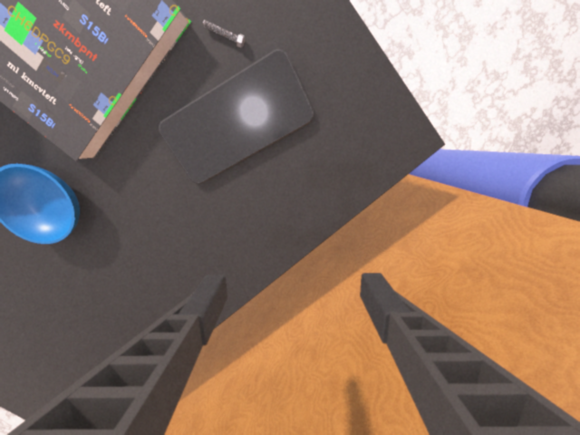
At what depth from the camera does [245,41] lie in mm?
232

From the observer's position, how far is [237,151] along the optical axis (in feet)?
0.846

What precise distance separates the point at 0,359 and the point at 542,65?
196.2 cm

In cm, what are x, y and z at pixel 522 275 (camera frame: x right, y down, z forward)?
(19.9, 5.0, 19.8)

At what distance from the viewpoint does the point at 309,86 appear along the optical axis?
24.5 cm

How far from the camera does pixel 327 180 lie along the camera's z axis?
276 mm

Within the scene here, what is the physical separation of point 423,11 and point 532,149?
0.860m

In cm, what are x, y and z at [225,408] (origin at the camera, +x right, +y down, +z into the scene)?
(-9.6, 28.4, 34.5)

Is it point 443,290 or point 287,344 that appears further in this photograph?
point 287,344

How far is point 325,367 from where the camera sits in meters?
0.272

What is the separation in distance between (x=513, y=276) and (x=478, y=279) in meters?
0.026

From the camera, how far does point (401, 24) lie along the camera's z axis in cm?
100.2

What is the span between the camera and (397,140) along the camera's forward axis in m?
0.262

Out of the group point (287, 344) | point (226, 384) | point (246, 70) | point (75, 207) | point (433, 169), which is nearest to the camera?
point (246, 70)

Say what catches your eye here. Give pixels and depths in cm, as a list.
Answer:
- bowl (36, 204): 28.2 cm
- bolt (225, 33): 22.5 cm
- book (82, 63): 21.8 cm

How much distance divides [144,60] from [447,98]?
4.282 ft

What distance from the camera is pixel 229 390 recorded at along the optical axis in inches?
14.57

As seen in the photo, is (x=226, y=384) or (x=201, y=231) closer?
(x=201, y=231)
